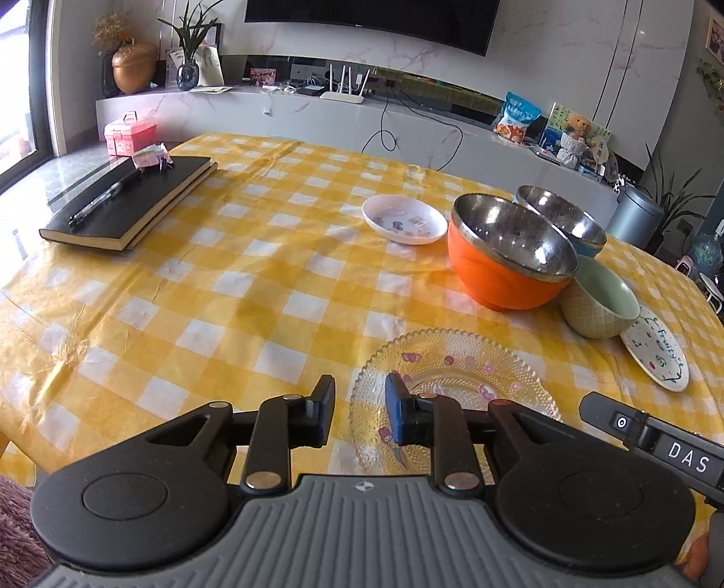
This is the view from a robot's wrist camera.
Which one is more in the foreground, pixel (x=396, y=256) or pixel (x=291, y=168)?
pixel (x=396, y=256)

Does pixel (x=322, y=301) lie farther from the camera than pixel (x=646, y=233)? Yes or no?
no

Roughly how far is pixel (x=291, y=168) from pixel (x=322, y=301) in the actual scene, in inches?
10.7 inches

